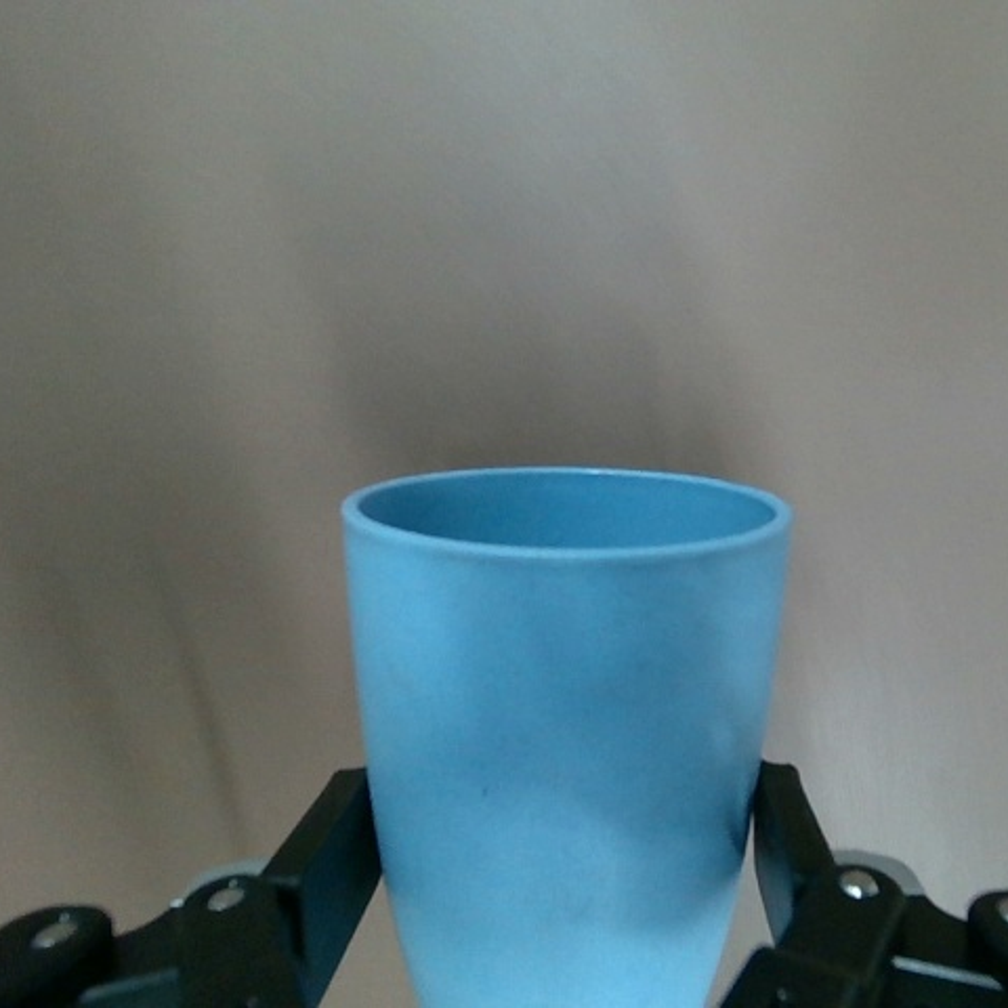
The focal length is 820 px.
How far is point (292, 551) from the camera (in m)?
0.264
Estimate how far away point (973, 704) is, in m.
0.243
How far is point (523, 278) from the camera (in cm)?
26.5
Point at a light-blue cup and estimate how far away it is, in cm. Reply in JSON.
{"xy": [565, 628], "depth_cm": 12.4}
